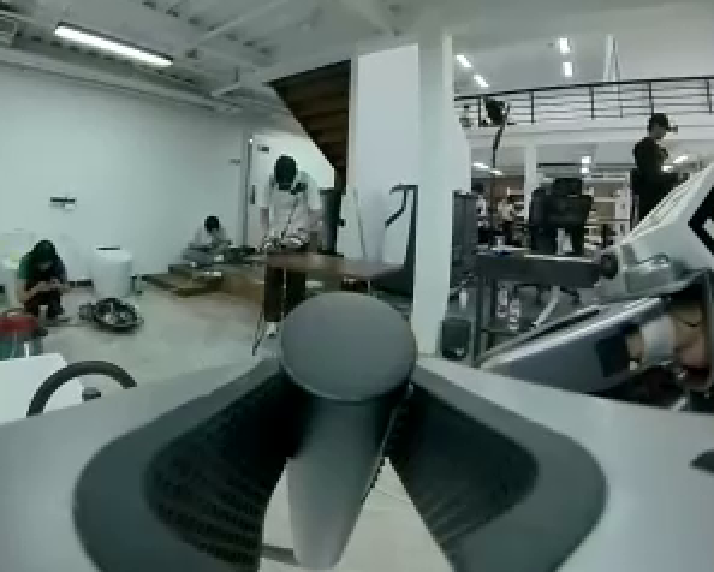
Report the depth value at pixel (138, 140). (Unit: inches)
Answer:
~160.7 in
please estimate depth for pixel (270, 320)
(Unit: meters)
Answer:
~3.320 m
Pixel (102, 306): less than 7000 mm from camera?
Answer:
yep
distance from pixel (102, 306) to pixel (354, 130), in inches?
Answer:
~117.0 in
